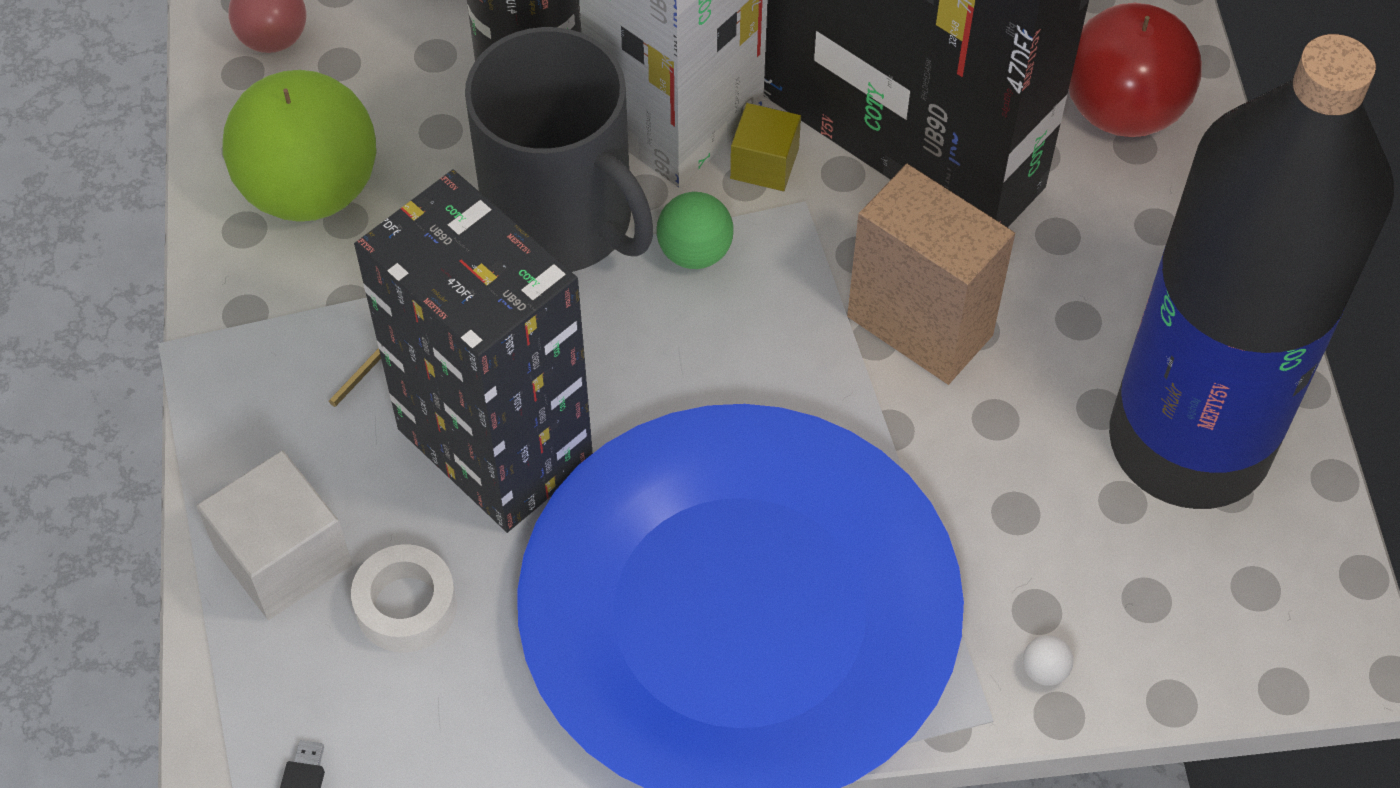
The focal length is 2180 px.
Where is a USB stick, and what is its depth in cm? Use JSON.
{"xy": [305, 767], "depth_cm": 105.9}
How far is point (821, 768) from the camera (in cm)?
104.9
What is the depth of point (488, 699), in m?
1.08
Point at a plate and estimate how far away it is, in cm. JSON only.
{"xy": [740, 602], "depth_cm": 110.8}
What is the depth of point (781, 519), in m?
1.13
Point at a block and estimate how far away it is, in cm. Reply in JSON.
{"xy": [275, 534], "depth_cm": 107.5}
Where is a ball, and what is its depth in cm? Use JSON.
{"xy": [1048, 660], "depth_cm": 107.2}
